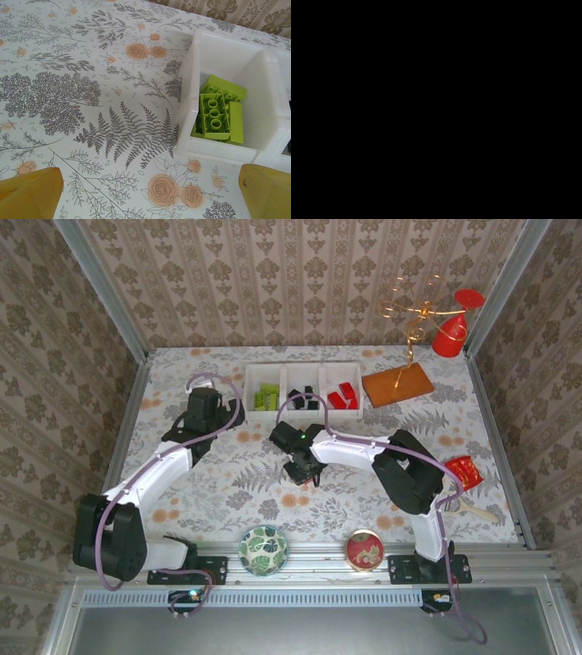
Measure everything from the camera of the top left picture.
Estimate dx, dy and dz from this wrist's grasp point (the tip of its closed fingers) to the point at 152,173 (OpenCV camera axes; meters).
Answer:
(0.006, 0.052, 0.147)

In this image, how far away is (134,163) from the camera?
0.798ft

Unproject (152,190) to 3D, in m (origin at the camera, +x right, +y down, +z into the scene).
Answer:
(0.007, 0.106, 0.232)

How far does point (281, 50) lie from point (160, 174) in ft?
0.858

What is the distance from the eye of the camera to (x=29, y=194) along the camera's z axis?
71 mm

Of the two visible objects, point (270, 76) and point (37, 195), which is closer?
point (37, 195)

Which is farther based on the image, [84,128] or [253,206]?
[84,128]

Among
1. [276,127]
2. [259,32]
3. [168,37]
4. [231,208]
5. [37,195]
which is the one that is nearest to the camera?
[37,195]

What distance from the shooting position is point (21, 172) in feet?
0.714

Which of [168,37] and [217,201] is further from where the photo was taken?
[168,37]

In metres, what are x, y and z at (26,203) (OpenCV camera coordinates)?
(-0.048, 0.037, 0.069)

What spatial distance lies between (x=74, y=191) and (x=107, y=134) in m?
0.082

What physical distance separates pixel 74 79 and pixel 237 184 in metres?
0.294

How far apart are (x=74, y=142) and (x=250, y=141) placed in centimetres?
24.9

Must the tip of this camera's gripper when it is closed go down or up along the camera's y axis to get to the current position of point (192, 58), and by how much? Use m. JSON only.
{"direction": "up", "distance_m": 0.104}

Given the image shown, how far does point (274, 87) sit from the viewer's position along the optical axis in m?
0.238

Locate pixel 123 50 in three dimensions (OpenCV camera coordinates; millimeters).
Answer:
(-45, -110, 327)

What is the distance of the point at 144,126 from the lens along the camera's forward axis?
26.9 centimetres

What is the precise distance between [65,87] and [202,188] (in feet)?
0.828

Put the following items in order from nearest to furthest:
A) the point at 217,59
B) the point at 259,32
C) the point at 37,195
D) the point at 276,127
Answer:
1. the point at 37,195
2. the point at 276,127
3. the point at 217,59
4. the point at 259,32

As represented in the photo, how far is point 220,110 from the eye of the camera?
0.835ft

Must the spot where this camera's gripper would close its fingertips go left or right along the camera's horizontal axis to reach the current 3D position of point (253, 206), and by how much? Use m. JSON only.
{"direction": "right", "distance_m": 0.048}

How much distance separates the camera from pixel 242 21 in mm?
420

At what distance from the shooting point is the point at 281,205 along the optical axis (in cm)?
6.6

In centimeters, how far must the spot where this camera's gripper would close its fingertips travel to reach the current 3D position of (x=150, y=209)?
15.8

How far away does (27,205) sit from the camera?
0.070 metres

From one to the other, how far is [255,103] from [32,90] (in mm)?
334
